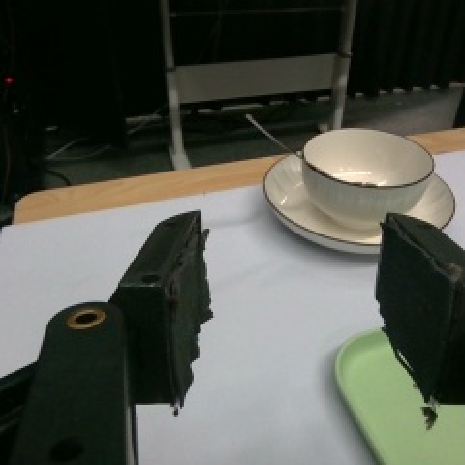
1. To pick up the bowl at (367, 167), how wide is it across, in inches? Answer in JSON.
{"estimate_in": 4}
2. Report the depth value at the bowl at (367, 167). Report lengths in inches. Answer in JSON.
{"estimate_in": 16}
